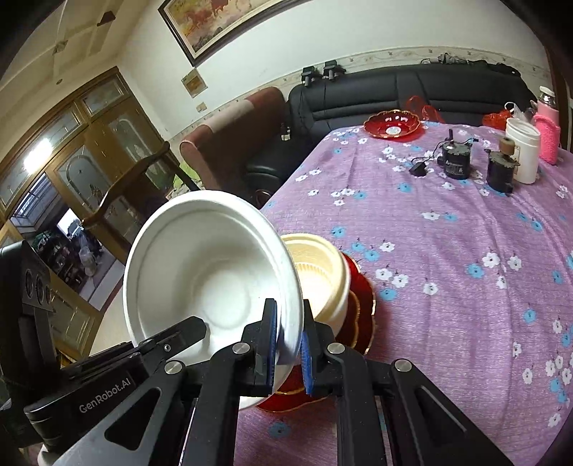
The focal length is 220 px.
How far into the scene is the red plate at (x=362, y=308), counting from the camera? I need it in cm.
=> 20.8cm.
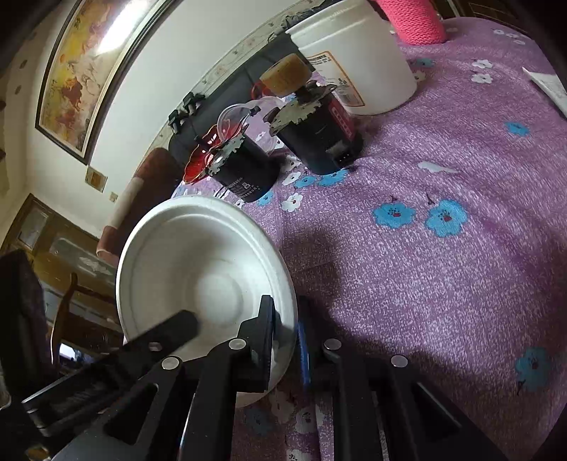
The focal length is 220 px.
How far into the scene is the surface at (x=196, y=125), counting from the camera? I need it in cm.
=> 116.6cm.
